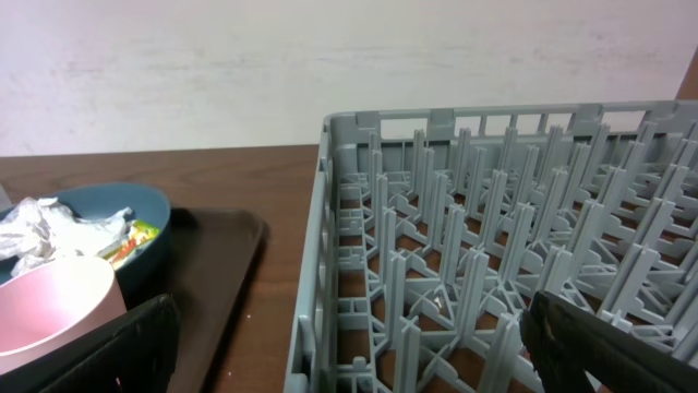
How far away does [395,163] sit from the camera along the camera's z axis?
48.4 centimetres

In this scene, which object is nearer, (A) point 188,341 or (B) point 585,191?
(A) point 188,341

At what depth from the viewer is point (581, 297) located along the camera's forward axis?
11.23 inches

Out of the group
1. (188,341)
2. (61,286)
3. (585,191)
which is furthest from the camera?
(585,191)

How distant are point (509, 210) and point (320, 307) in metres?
0.28

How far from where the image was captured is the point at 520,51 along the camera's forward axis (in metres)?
0.54

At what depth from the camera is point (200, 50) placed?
0.54 metres

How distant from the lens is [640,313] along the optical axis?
0.27 metres

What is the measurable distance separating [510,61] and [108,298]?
585 millimetres

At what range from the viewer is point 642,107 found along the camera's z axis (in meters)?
0.43

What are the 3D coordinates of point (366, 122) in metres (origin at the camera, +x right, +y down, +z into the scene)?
(0.028, -0.094, 0.463)

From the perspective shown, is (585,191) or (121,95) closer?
(585,191)

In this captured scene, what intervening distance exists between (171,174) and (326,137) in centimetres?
29.5

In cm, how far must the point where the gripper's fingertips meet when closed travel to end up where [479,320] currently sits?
22.3

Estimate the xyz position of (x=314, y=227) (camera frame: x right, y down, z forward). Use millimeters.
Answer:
(-21, 22, 243)

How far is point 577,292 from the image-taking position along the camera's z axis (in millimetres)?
290

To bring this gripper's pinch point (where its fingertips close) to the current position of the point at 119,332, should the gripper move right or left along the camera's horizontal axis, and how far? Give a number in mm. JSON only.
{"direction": "left", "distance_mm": 45}

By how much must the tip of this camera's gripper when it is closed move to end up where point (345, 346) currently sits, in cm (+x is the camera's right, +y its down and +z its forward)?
(0.0, 8.2, 17.7)

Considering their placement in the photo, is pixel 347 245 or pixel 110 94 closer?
pixel 347 245

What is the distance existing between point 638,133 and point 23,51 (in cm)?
88.1

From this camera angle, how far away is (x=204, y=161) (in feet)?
1.90

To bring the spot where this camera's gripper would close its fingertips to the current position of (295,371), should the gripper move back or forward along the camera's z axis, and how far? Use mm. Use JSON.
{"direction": "forward", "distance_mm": 59}

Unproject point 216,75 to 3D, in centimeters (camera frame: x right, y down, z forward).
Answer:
(-20.3, -18.8, 55.6)

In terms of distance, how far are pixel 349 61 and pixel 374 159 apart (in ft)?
0.65

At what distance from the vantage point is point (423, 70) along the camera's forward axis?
0.55 metres

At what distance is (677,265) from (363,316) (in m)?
0.30

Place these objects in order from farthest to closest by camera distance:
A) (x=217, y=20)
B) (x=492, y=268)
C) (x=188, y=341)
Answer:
(x=217, y=20), (x=492, y=268), (x=188, y=341)
